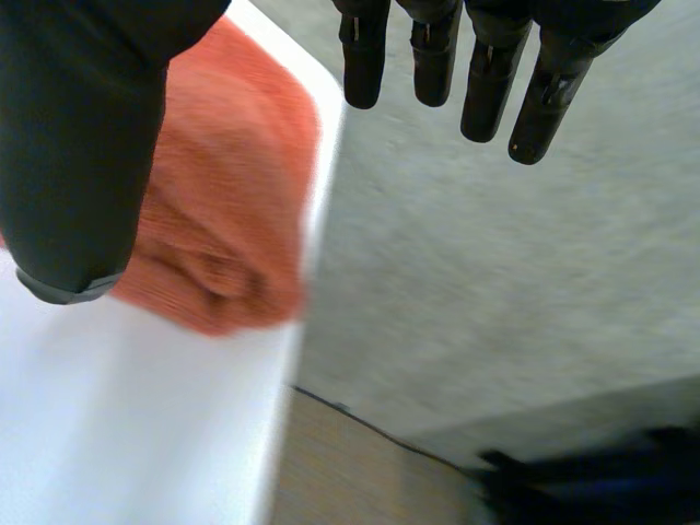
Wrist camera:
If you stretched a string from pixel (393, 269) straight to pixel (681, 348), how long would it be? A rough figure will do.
612 mm

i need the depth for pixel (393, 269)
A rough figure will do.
783 mm

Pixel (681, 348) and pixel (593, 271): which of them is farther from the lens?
pixel (681, 348)

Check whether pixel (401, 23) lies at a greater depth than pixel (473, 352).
no

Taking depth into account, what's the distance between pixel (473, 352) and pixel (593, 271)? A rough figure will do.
304 mm

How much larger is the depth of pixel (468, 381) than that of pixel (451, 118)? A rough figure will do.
433 mm

